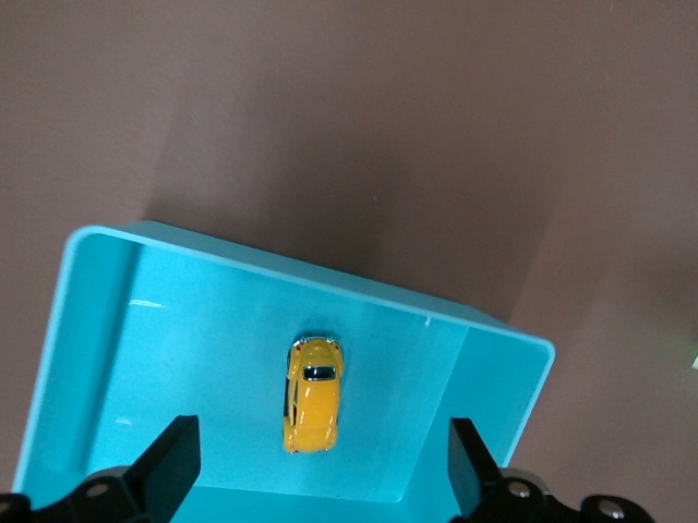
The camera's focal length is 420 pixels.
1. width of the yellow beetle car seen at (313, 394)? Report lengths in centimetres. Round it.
4cm.
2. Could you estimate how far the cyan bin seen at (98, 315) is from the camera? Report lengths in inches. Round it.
11in.
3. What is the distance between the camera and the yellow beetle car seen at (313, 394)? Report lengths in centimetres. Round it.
34cm.
